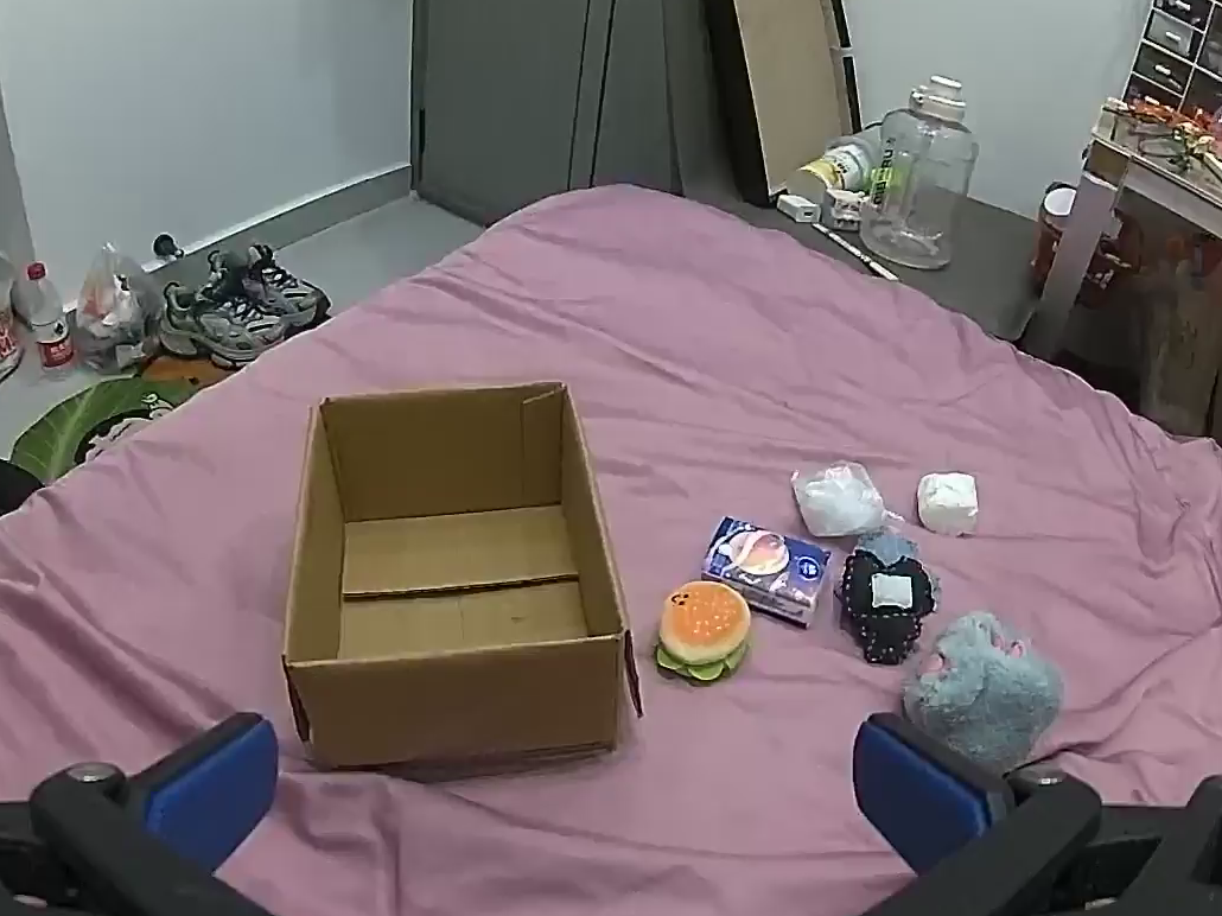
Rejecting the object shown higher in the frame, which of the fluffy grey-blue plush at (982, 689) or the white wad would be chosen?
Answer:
the fluffy grey-blue plush
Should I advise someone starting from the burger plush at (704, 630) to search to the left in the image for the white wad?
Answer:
no
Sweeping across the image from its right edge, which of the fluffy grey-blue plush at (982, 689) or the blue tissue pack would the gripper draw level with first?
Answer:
the fluffy grey-blue plush
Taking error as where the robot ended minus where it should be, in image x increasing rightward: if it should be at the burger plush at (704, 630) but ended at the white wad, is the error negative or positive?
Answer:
positive
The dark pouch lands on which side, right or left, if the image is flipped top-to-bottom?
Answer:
right
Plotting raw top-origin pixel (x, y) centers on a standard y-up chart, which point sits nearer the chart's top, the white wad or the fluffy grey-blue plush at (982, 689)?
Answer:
the fluffy grey-blue plush
